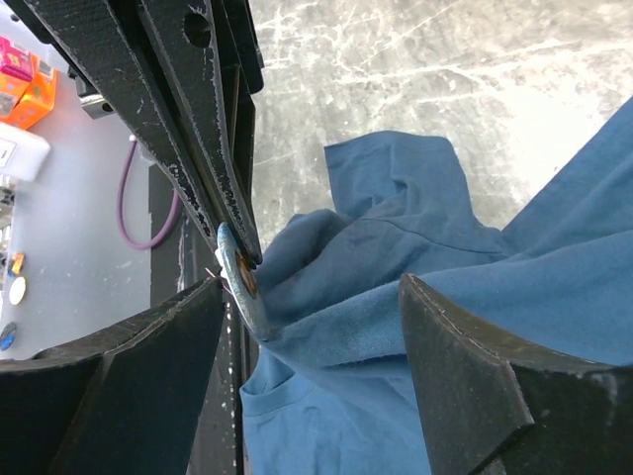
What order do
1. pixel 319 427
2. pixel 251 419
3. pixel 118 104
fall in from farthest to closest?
pixel 251 419, pixel 319 427, pixel 118 104

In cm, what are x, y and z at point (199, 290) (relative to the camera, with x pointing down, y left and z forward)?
(1.7, 4.0, 12.3)

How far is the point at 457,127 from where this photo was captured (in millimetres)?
311

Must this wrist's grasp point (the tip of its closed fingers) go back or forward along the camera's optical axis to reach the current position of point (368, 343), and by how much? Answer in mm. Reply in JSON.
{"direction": "forward", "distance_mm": 31}

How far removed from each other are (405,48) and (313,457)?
0.36m

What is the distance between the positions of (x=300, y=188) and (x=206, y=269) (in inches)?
5.31

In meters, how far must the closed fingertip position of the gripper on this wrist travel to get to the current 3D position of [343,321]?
0.04

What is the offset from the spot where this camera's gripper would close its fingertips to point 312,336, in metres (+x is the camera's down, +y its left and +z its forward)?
(0.028, 0.000, 0.030)

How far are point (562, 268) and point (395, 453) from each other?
0.18 metres

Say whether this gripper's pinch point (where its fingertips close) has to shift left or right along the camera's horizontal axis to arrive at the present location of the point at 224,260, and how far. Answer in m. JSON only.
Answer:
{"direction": "left", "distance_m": 0.030}

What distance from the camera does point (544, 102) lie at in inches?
11.09

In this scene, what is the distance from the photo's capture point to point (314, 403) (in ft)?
1.02

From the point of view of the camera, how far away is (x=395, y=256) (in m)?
0.24

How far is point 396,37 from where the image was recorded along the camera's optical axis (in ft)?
1.18

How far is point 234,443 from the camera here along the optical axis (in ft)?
1.15

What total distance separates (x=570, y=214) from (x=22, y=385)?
28.8 centimetres

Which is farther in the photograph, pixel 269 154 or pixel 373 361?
pixel 269 154

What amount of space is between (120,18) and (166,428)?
0.364 feet

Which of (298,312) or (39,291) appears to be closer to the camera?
(298,312)

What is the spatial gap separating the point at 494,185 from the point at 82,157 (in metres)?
0.60

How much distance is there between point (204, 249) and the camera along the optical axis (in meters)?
0.42

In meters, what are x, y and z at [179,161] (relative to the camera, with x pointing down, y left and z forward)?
(-0.024, 0.048, 0.128)

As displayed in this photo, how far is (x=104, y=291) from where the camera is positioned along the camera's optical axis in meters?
0.50

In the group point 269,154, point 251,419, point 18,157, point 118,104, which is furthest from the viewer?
point 18,157

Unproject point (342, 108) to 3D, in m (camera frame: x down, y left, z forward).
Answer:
(-0.122, -0.018, 0.373)

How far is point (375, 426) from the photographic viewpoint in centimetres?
28.8

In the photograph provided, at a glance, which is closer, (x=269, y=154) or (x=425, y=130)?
(x=425, y=130)
